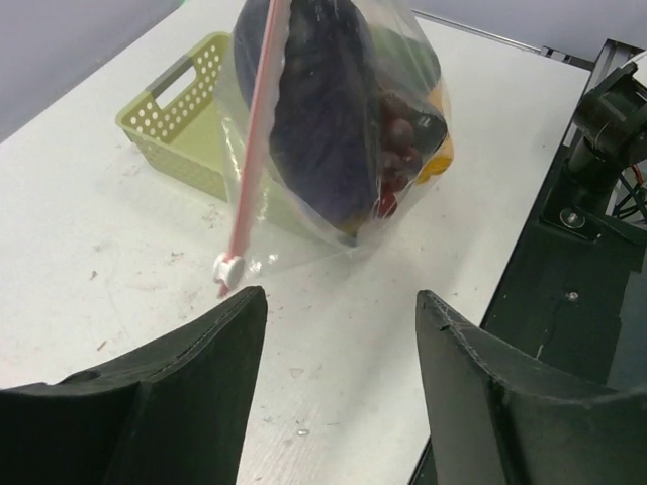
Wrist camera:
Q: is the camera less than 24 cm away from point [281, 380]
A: No
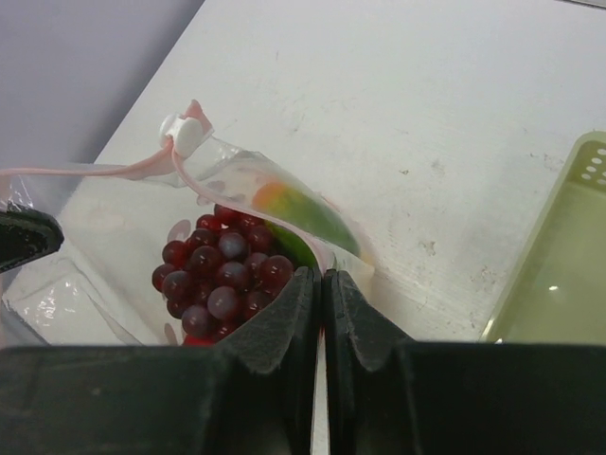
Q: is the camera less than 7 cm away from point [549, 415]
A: Yes
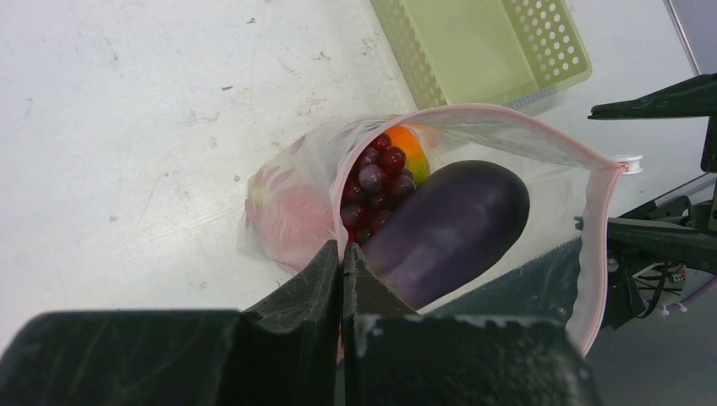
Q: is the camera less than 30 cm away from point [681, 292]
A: No
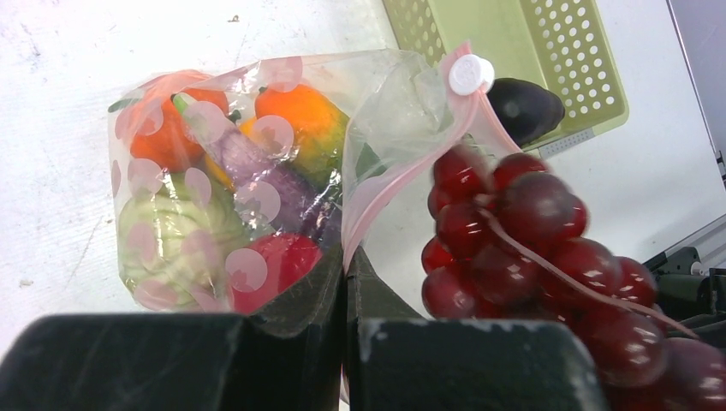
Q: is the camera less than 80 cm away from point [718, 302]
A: Yes
